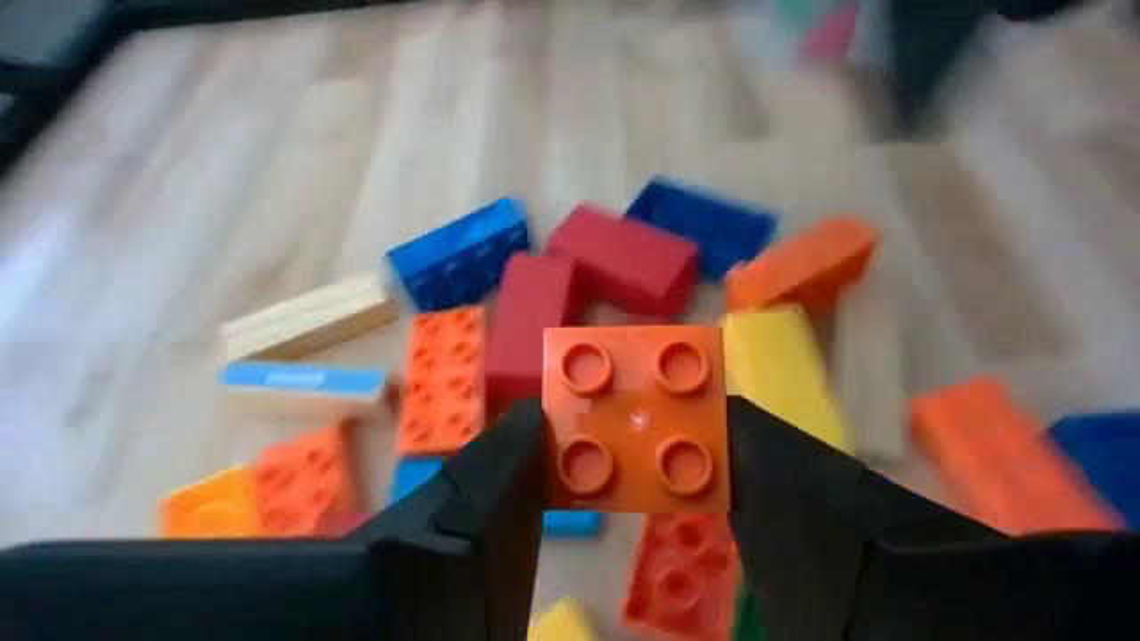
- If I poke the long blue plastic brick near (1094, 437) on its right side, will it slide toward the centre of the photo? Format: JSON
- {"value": "yes"}
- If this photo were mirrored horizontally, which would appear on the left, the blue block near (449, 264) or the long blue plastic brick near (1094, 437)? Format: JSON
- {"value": "the long blue plastic brick"}
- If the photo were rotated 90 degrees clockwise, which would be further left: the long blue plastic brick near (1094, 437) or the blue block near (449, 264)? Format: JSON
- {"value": "the long blue plastic brick"}
